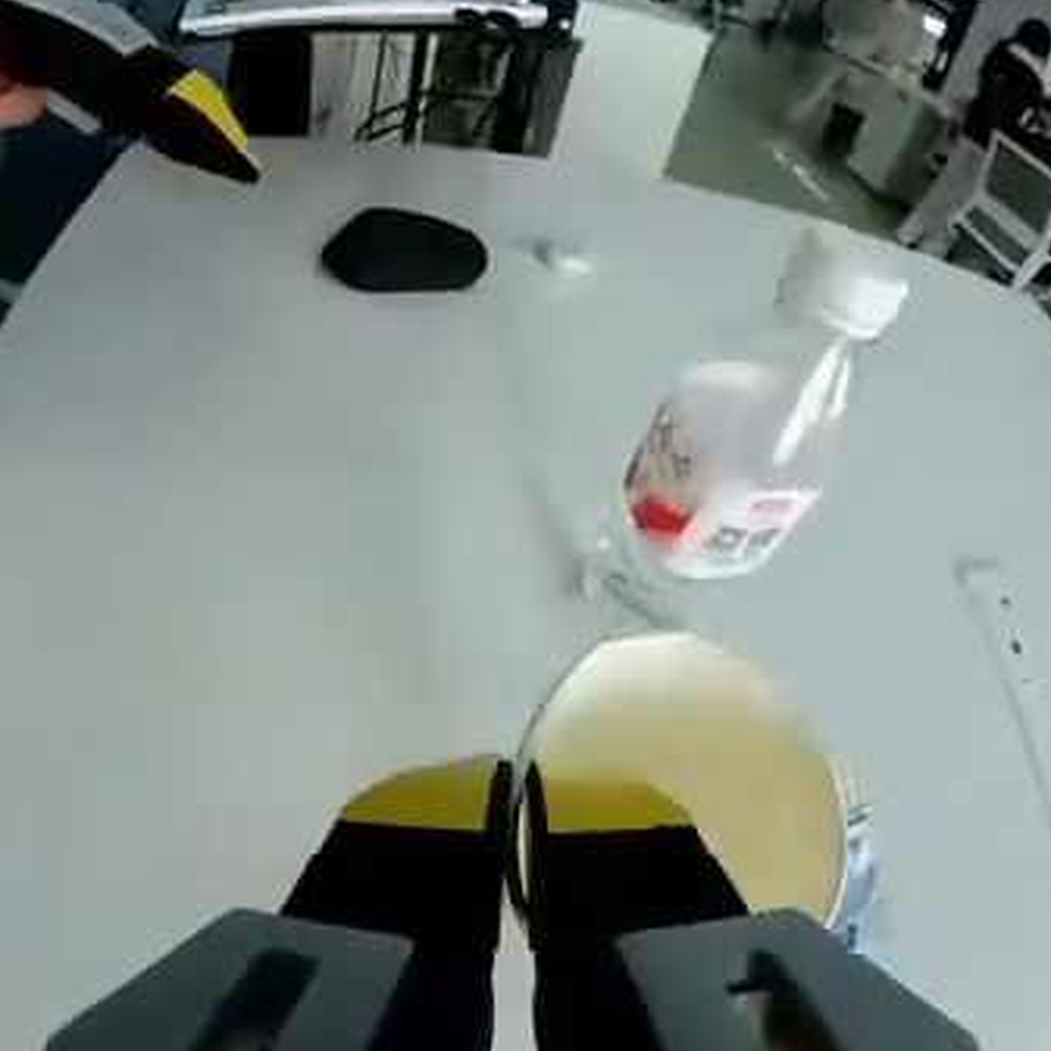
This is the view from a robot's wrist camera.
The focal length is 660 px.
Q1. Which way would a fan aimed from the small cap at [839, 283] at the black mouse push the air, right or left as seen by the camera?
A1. Left

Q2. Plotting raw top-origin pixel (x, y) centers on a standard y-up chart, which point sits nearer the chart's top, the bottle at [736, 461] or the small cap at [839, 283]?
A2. The bottle

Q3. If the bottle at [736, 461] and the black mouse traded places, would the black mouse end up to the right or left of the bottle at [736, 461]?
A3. Right

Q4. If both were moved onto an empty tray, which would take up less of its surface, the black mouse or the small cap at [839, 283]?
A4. The small cap

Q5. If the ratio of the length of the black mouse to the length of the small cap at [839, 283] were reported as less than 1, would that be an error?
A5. Yes

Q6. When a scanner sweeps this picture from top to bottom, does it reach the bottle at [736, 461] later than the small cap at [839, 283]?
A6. Yes

